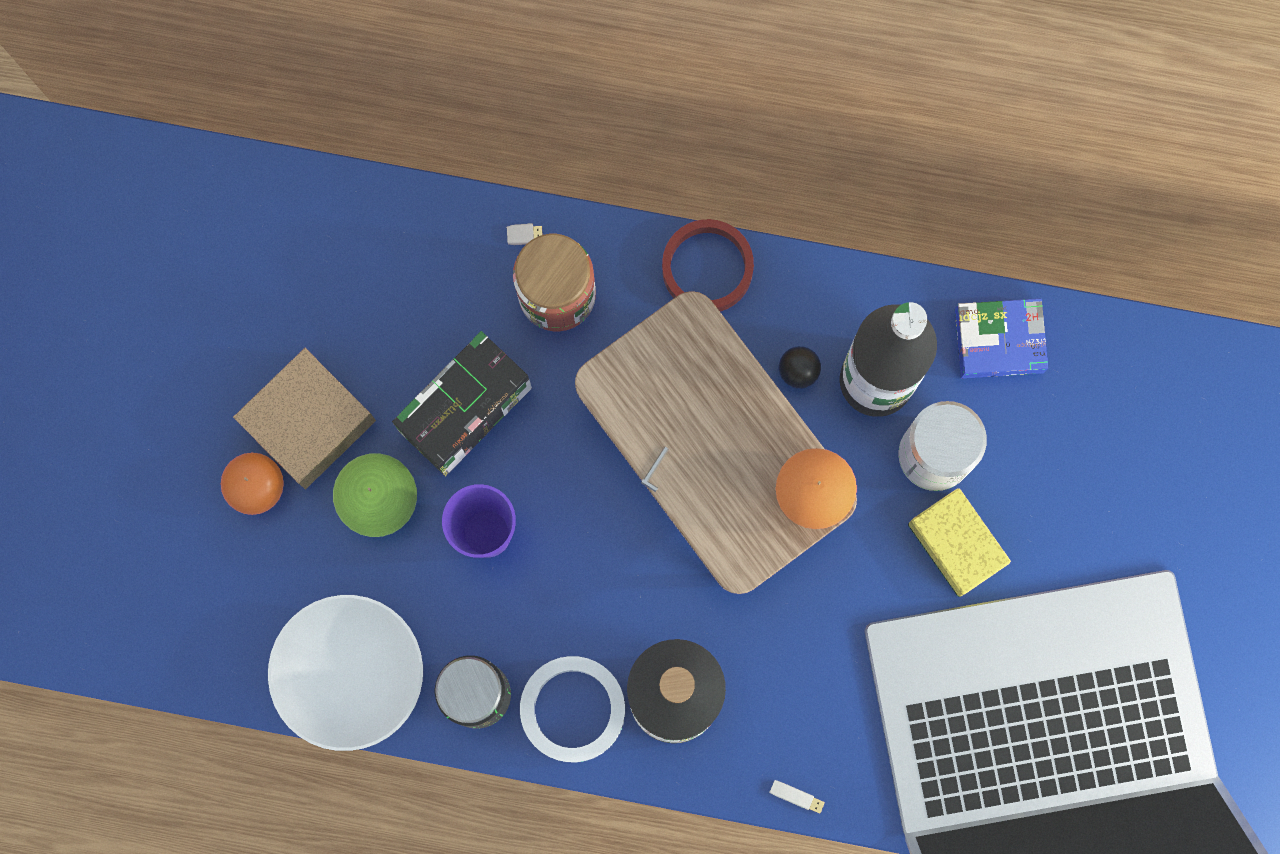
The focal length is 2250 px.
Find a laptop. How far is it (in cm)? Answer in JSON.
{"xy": [1053, 726], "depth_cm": 221.7}
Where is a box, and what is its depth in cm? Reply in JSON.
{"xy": [1001, 338], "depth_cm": 226.2}
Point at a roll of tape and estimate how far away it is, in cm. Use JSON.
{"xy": [543, 679], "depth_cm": 221.7}
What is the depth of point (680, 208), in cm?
291.9
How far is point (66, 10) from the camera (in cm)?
256.8
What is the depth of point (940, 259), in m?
2.923
